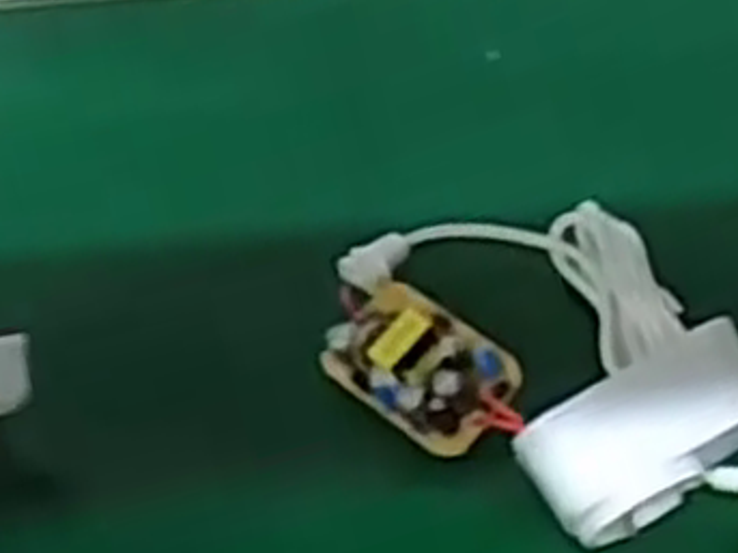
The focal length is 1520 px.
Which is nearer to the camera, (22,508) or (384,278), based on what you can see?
(384,278)

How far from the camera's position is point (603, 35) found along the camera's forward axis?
0.695m

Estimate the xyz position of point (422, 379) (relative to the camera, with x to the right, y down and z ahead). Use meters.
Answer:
(0.016, 0.031, 0.459)

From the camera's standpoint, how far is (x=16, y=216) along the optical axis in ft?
2.407

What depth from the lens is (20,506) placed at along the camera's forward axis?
23.98 inches

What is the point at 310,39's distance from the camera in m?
0.724

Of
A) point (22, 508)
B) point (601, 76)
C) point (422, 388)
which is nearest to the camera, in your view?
point (422, 388)

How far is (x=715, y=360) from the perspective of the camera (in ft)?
1.358

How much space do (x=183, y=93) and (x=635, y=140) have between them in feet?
0.703

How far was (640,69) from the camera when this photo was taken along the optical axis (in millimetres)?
692

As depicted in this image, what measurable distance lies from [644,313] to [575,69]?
0.820 ft

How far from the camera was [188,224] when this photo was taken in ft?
2.465

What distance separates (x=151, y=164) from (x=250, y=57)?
71 millimetres

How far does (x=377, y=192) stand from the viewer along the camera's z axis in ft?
2.439

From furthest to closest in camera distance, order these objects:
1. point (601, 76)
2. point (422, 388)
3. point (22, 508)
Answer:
point (601, 76) → point (22, 508) → point (422, 388)

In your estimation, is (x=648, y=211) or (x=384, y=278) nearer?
(x=384, y=278)

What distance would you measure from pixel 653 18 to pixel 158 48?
0.228 metres

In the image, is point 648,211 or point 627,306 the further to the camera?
point 648,211

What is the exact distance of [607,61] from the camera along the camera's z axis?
69.7 centimetres

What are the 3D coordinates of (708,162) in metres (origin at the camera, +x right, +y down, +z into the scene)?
(0.155, -0.052, 0.691)

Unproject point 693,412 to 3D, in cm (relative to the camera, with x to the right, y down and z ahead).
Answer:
(8.8, 3.7, 41.0)

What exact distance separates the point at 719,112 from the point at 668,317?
236 millimetres
